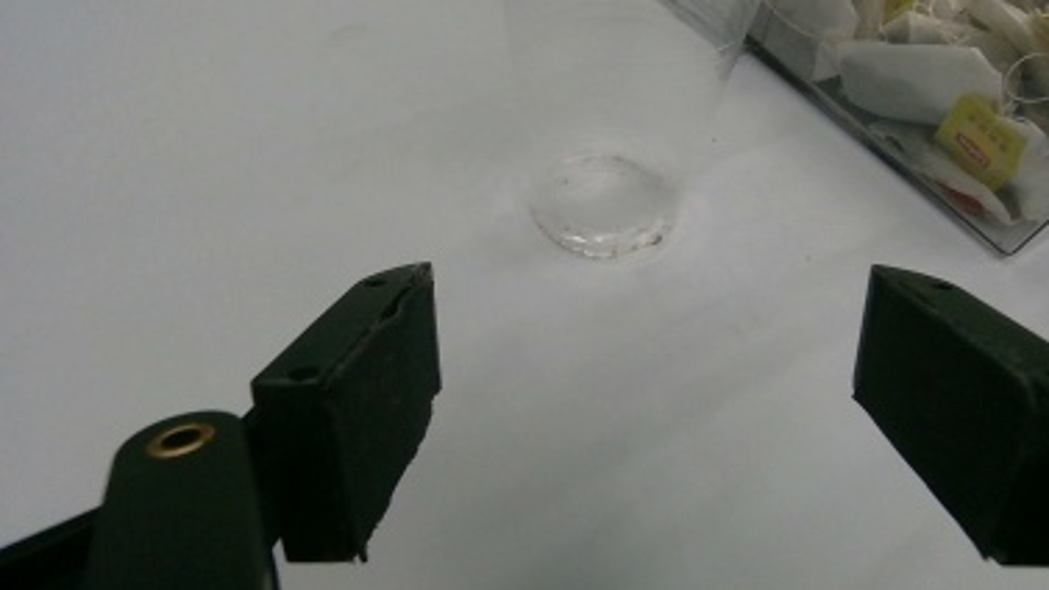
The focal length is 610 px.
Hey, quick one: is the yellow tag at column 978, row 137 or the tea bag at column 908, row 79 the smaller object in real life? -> The yellow tag
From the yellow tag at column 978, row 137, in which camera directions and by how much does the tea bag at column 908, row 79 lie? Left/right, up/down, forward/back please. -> 0.7 in left, 0.9 in up and 0.4 in forward
